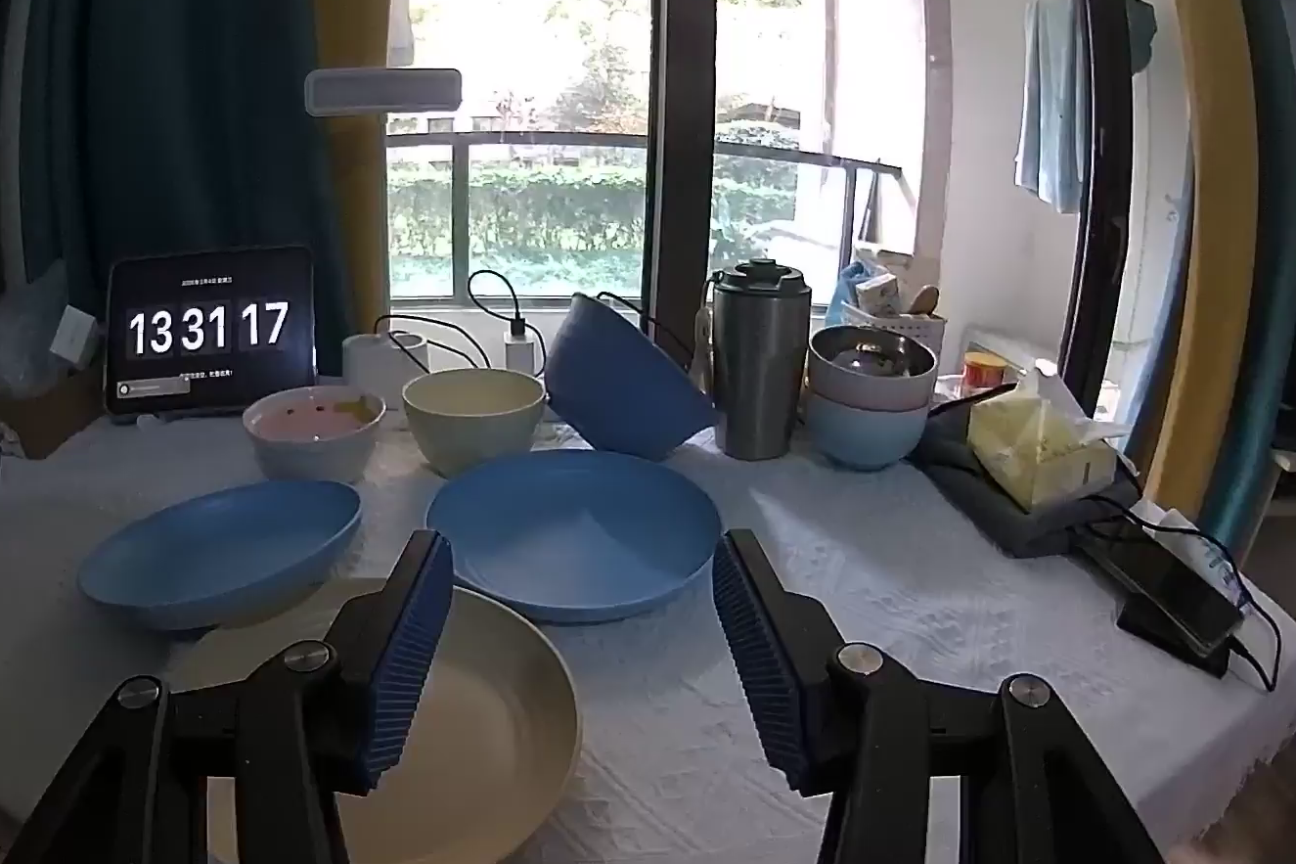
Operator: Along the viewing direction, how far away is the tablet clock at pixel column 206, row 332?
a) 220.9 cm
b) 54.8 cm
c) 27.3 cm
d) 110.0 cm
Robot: b
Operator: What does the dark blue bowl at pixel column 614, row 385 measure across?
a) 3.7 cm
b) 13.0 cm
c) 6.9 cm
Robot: b
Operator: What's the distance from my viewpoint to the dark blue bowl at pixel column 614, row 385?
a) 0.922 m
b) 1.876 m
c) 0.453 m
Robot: c
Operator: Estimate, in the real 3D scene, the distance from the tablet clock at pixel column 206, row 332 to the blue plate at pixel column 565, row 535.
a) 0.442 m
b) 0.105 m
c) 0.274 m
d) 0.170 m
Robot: a
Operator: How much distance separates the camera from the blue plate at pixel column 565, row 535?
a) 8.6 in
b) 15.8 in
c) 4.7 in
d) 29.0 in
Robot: b
